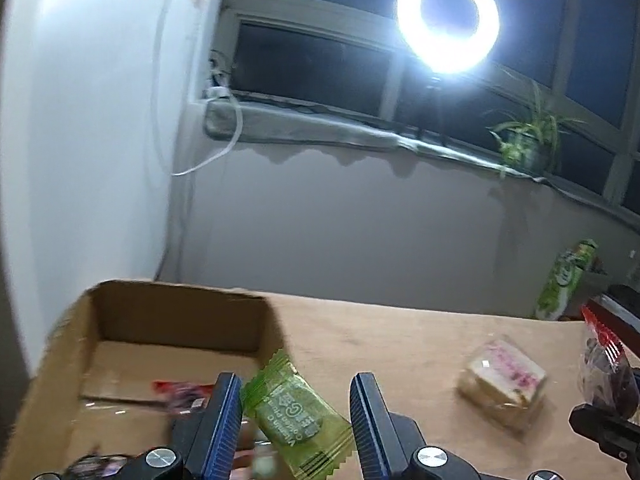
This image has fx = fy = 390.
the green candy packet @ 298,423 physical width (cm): 2.0
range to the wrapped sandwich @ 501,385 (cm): 32.8
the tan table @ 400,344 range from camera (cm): 43.3
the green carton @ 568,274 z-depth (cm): 98.3
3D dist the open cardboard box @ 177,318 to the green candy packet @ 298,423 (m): 0.251
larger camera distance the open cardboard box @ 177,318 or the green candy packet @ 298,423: open cardboard box
